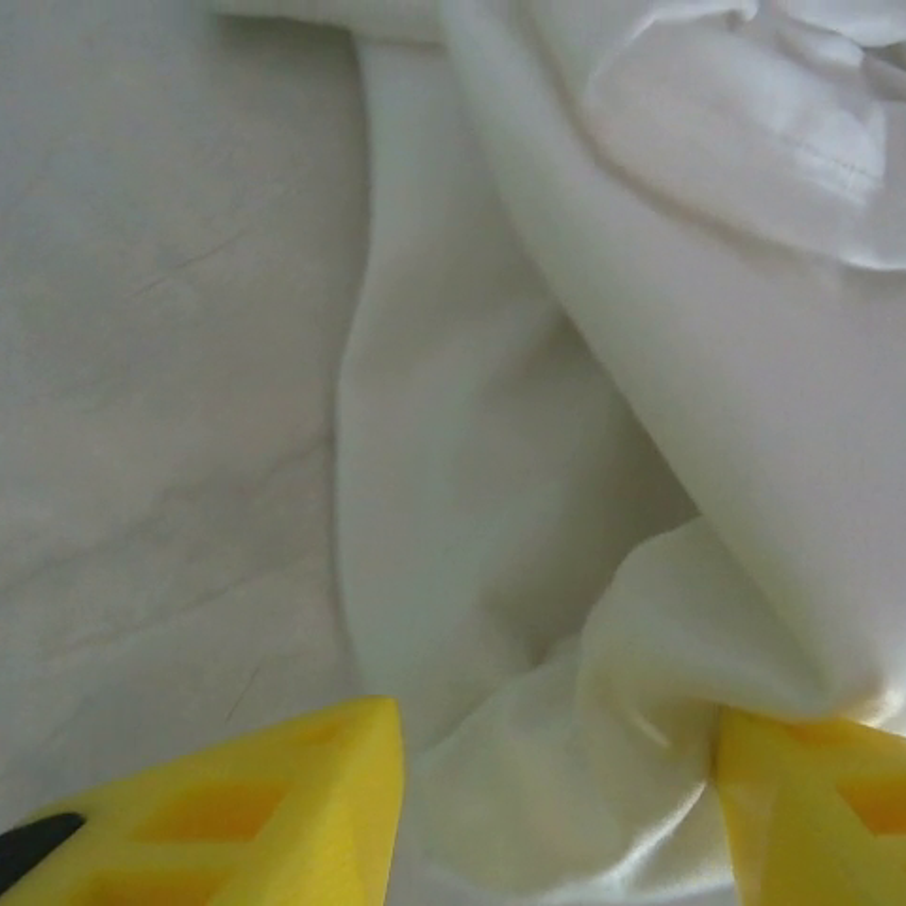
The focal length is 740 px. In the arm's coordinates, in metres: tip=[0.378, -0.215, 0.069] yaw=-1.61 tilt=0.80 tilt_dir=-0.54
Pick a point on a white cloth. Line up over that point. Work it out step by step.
White cloth: at (852, 255)
Spot straight below the gripper: (479, 713)
Offset right in the picture ≈ 0.082 m
Offset up in the picture ≈ 0.092 m
Picture right, in the arm's axes = (cos(yaw), sin(yaw)) = (cos(-1.61), sin(-1.61)) = (-0.039, -0.999)
Picture up, in the arm's axes = (-sin(yaw), cos(yaw)) = (0.999, -0.039)
Move = offset right × picture right + offset up × picture up = 0.082 × (-0.039, -0.999) + 0.092 × (0.999, -0.039) = (0.089, -0.086) m
Target = tip + move = (0.378, -0.215) + (0.089, -0.086) = (0.467, -0.301) m
Length of the move = √(0.089² + (-0.086)²) = 0.124 m
Lined up before moving (within 0.02 m)? 0.124 ≥ 0.02, so no
